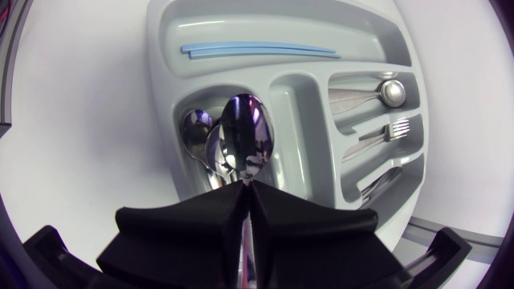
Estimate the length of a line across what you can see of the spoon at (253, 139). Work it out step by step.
Actual size ≈ 3.1 cm
Edge pixels: (220, 139), (273, 139)
Apparent size = 273 - 220 = 53 px
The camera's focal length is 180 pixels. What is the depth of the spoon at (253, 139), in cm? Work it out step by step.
Distance = focal length * actual size / apparent size = 180 * 3.1 / 53 = 10.5 cm
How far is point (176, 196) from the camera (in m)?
0.139
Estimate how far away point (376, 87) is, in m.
0.222
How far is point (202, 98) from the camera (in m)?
0.126
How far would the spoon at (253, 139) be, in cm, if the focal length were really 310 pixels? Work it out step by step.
Distance = focal length * actual size / apparent size = 310 * 3.1 / 53 = 18.1 cm
